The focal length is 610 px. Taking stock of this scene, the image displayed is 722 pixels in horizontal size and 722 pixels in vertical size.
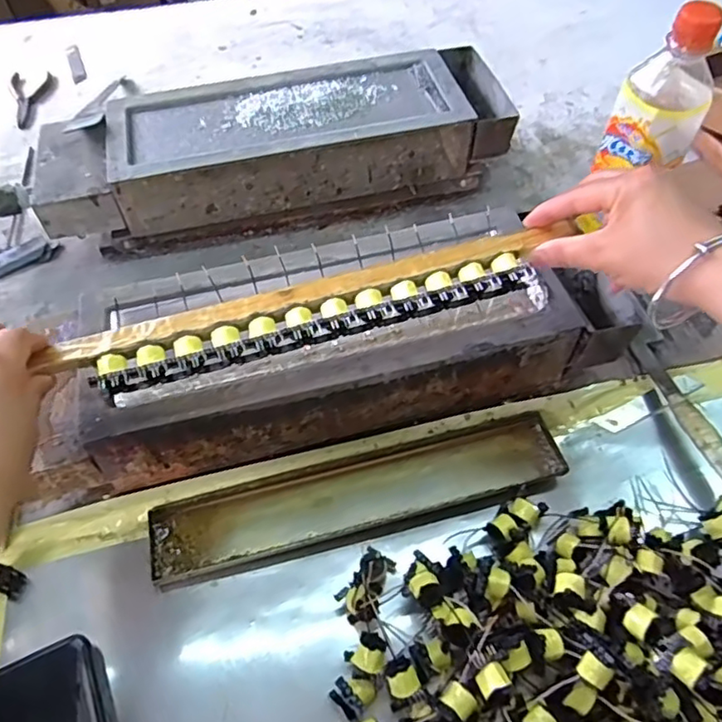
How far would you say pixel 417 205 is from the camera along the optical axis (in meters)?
0.644

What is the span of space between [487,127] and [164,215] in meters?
0.319

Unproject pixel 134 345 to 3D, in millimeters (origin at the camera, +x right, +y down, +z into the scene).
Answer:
(-136, -9, 365)

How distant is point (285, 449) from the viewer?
437 millimetres

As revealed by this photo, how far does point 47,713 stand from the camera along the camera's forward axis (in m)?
0.356

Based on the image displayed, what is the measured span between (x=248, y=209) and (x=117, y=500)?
29.4 centimetres

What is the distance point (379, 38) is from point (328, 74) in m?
0.299

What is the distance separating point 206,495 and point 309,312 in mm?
169

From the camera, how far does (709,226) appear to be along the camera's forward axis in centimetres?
33.1

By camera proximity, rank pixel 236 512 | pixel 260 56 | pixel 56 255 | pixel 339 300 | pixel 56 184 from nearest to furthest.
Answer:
pixel 339 300
pixel 236 512
pixel 56 184
pixel 56 255
pixel 260 56

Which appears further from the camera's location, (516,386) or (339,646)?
(516,386)

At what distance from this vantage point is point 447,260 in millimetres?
392

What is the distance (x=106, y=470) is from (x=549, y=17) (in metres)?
0.863

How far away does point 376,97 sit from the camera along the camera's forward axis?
23.62 inches

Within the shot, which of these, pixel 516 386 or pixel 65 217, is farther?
pixel 65 217

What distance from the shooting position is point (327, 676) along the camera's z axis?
37.5 centimetres

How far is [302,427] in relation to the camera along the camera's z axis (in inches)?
16.68

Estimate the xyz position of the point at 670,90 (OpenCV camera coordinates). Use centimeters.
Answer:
(26.3, -23.1, 51.5)

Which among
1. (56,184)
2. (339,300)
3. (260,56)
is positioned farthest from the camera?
(260,56)

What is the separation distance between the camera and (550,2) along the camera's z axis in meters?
0.892

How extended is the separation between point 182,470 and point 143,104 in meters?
0.385

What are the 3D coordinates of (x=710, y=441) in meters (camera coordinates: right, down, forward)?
(0.254, 0.059, 0.440)
